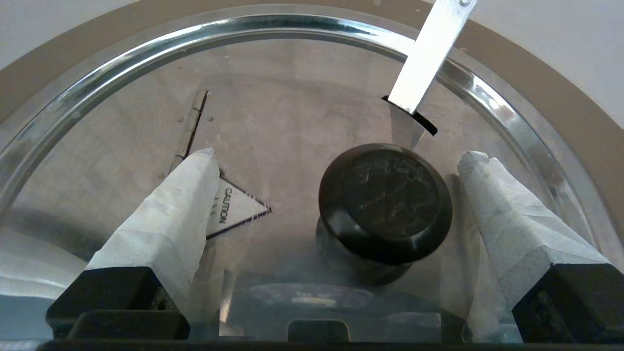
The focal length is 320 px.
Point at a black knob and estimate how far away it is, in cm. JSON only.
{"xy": [385, 199], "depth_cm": 10.2}
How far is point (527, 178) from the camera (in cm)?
13.6
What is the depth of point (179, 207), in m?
0.08
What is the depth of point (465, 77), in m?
0.16
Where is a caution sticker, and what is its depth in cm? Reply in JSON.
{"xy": [234, 210], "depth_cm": 12.3}
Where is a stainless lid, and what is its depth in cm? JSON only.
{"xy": [272, 117], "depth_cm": 14.7}
